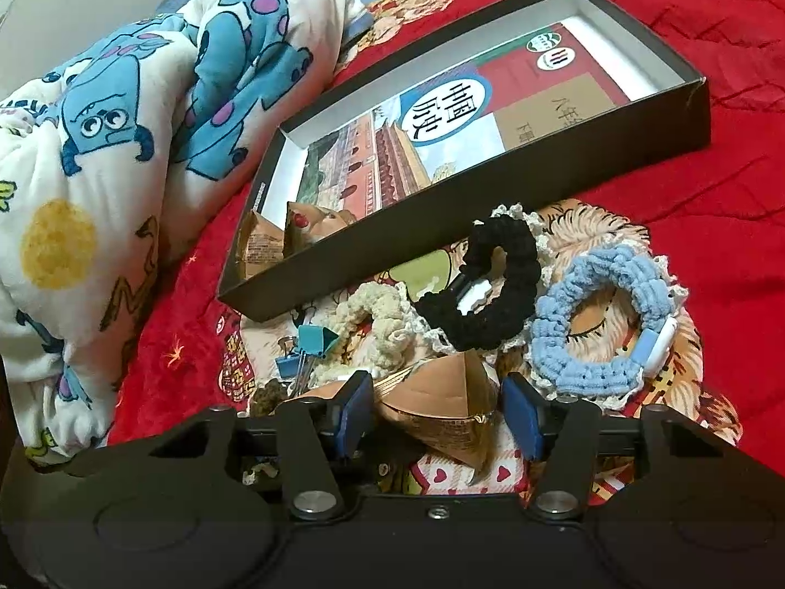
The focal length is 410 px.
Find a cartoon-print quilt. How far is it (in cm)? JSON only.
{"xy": [132, 142], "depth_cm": 32.5}
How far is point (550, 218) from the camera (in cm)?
19.8
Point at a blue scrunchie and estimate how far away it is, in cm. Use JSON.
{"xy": [619, 266], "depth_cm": 14.2}
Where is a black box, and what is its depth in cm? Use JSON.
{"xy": [662, 122], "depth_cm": 16.2}
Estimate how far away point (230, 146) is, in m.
0.420
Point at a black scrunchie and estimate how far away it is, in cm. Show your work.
Location: (484, 329)
Endpoints: (449, 342), (532, 234)
Apparent size = sqrt((532 - 449)**2 + (342 - 234)**2) = 136 px
Actual size ~ 5.7 cm
Depth = focal length * actual size / apparent size = 410 * 5.7 / 136 = 17.2 cm
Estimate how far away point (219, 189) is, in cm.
43.5
